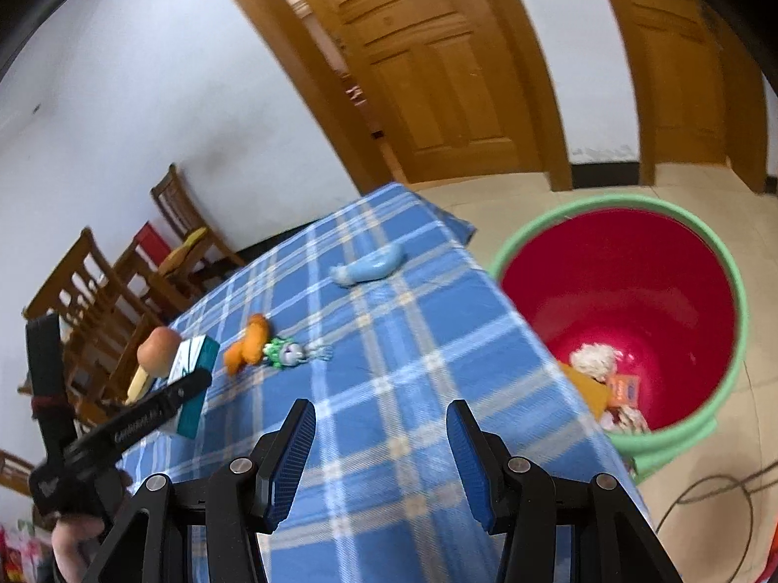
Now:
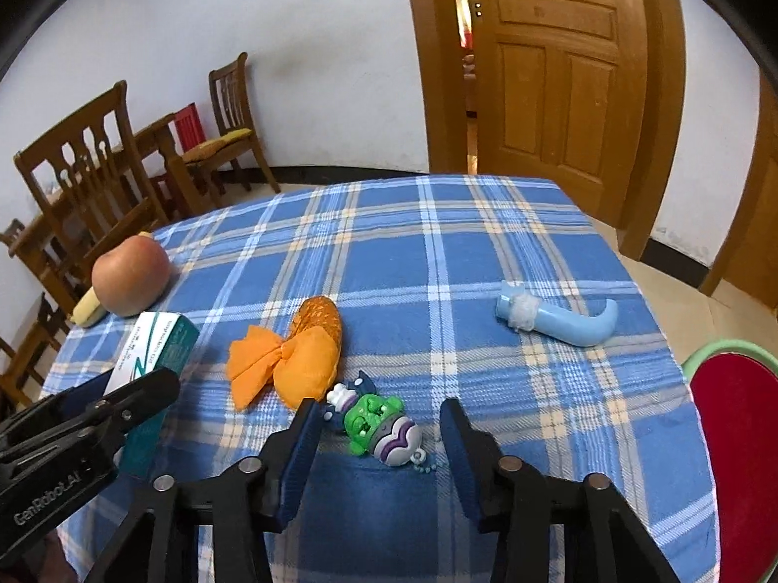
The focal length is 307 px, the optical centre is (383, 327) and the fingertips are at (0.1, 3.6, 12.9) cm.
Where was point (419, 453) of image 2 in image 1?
[298, 354]
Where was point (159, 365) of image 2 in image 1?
[197, 365]
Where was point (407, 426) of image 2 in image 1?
[291, 344]
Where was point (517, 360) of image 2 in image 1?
[346, 300]
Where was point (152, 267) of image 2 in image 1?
[173, 341]
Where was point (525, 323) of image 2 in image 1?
[345, 280]
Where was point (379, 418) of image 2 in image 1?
[280, 345]
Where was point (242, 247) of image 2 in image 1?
[221, 313]
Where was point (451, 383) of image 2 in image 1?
[317, 324]
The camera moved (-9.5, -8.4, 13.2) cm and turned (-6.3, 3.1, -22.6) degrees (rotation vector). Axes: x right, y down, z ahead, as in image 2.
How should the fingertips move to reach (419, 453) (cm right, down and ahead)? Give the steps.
Same point in image 1: (298, 354)
Lens distortion: small
With the camera's turn undone = (298, 354) rotated by (6.3, -3.1, 22.6) degrees = (283, 283)
Shift in y = 283 - 453 = -170 px
Pixels from centre = 283 - 327 = -44 px
Depth = (focal length * move down - pixels from centre * move ahead) / shift = (307 * (-8.4) - (-44) * 13.2) / (-170) = (-2578.8 - (-580.8)) / (-170) = -1998 / (-170) = 11.8 cm
Right of the camera ~ 1.5 cm
Down from the camera ~ 5.2 cm
From the fingertips = (right, down, depth) - fingertips = (1.5, 5.2, 11.8) - (0.1, 3.6, 12.9) = (1.4, 1.6, -1.1) cm
If I closed now, would that point be between the fingertips? maybe
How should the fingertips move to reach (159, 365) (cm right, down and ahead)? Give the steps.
Same point in image 1: (197, 365)
Lens distortion: too large to triangulate
Estimated depth ~ 12.1 cm
Right of the camera ~ -11.1 cm
Down from the camera ~ 1.9 cm
From the fingertips = (right, down, depth) - fingertips = (-11.1, 1.9, 12.1) - (0.1, 3.6, 12.9) = (-11.2, -1.7, -0.8) cm
If I closed now, would that point be between the fingertips? no
